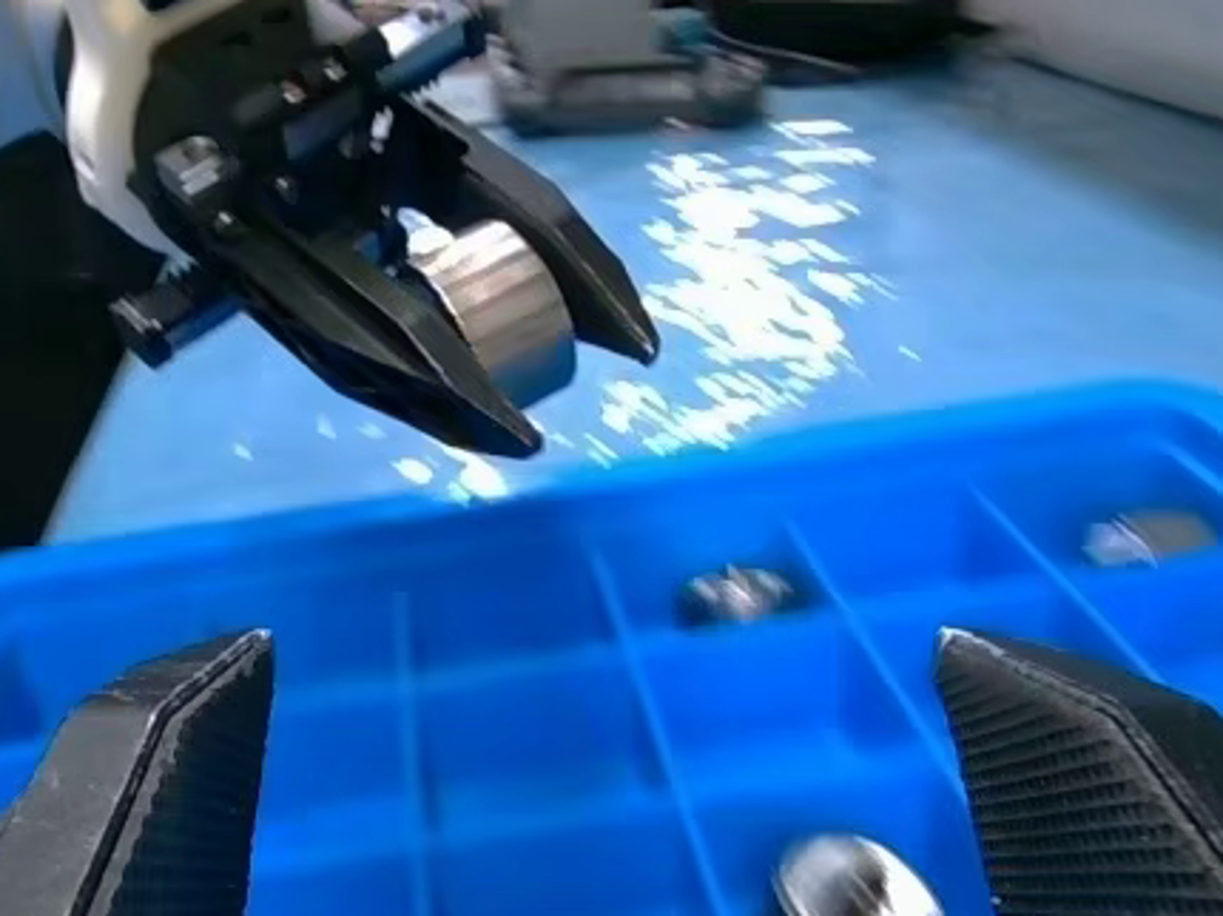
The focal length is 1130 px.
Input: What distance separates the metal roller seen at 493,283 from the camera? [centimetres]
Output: Roughly 20.6 cm.
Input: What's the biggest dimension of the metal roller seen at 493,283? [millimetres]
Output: Roughly 35 mm.
